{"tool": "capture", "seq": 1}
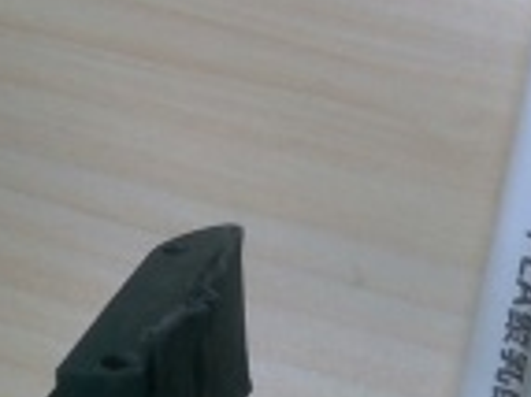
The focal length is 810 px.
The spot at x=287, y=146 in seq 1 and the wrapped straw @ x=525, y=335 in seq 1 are 7.6 centimeters apart.
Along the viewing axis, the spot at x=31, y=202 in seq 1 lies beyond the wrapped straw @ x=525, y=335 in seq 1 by 5.0 centimeters.
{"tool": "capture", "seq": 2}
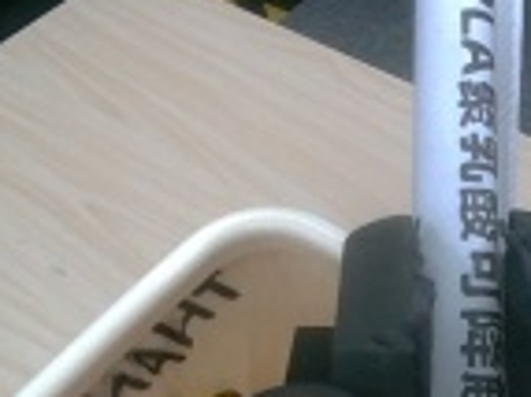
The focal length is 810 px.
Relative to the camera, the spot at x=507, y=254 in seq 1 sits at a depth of 16.5 centimeters.
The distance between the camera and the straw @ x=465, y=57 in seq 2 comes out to 10.0 centimeters.
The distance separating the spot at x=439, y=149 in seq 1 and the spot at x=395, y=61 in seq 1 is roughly 3.0 centimeters.
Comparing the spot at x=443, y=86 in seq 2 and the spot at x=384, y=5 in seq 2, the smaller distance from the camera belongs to the spot at x=443, y=86 in seq 2.
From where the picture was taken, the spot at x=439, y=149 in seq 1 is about 19.3 centimeters away.
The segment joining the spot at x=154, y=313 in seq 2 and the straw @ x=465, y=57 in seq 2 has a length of 13.4 centimeters.
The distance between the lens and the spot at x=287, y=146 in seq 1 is 20.1 centimeters.
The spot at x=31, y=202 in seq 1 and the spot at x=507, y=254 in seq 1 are 11.6 centimeters apart.
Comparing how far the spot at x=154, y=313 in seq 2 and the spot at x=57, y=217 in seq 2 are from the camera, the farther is the spot at x=57, y=217 in seq 2.
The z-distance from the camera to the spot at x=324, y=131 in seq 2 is 45.2 centimeters.
